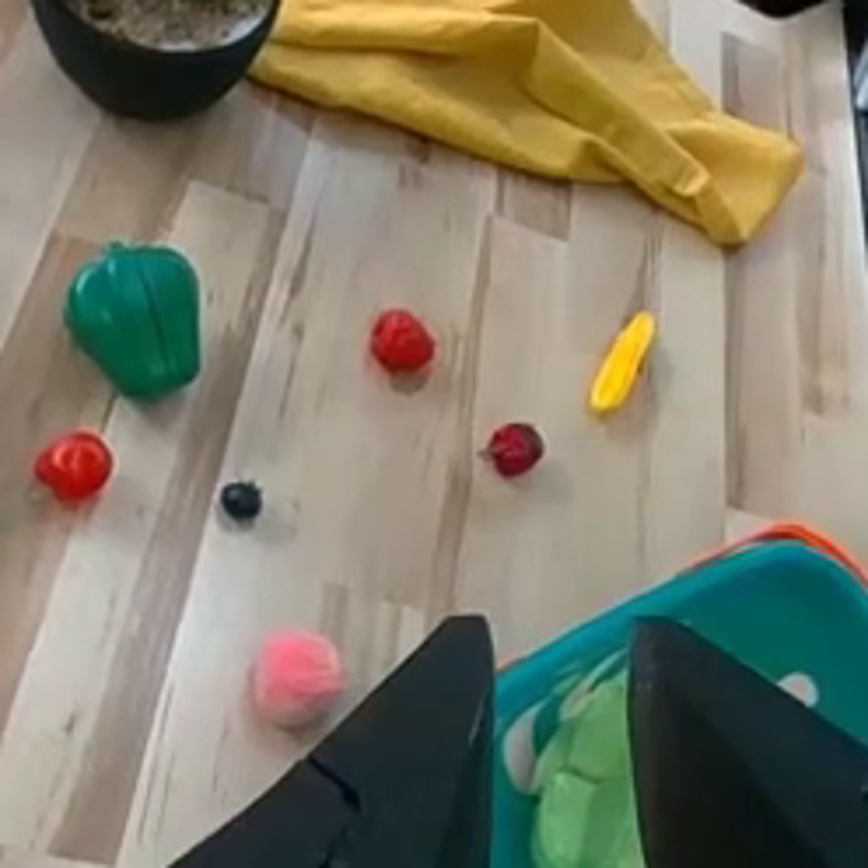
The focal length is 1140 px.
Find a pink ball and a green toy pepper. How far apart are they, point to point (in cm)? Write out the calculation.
Pink ball: at (302, 666), depth: about 38.1 cm
Green toy pepper: at (131, 306), depth: about 40.1 cm
Gap across the image: about 13.9 cm
Depth gap = 40.1 - 38.1 = 2.0 cm
Total distance = sqrt(gap across the image^2 + depth gap^2) = sqrt(13.9^2 + 2.0^2) = 14.0 cm
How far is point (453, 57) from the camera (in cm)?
56.7
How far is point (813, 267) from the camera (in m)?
0.620
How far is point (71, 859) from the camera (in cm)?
35.1
